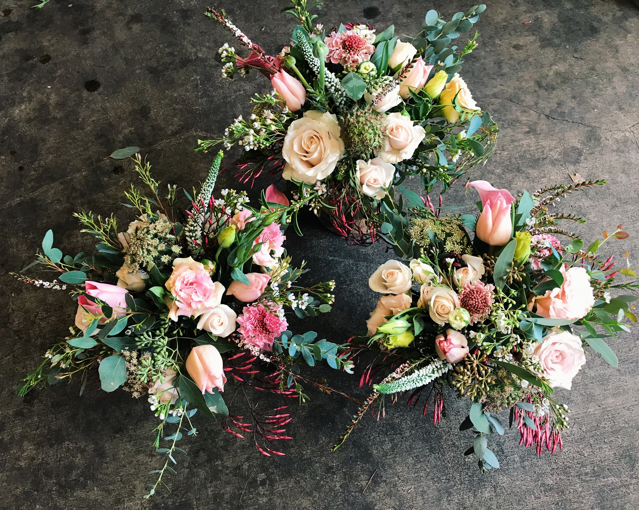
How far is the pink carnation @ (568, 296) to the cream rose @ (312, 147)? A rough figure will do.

The distance is about 12 inches.

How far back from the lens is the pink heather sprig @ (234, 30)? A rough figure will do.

I'd estimate 24 inches.

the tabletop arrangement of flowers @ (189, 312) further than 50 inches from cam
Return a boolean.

False

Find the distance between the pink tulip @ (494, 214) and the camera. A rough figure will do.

23 inches, roughly.

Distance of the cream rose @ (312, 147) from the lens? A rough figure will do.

24 inches, roughly.

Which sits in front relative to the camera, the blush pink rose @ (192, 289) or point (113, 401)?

The blush pink rose @ (192, 289), I think.

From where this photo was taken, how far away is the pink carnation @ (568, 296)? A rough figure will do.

Roughly 22 inches.

